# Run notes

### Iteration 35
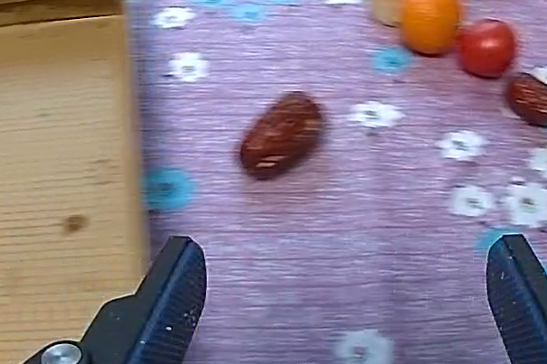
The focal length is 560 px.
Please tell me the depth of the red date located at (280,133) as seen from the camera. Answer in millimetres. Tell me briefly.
Estimated at 232mm.

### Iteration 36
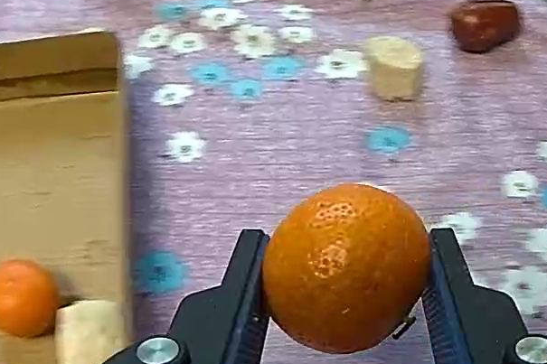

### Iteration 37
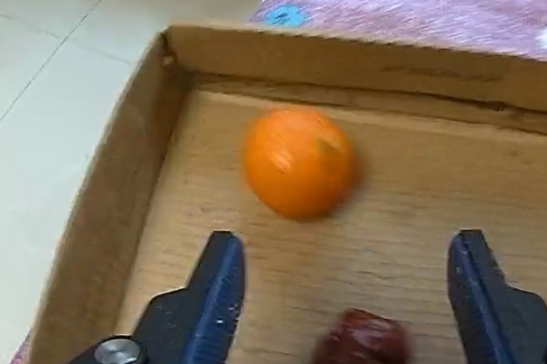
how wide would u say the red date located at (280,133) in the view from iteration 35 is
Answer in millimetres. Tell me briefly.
About 26mm.
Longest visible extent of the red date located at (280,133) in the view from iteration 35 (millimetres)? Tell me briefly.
I'd put the red date located at (280,133) in the view from iteration 35 at 43mm.
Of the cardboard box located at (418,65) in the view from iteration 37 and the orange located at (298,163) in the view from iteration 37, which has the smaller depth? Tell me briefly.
Pretty sure it's the orange.
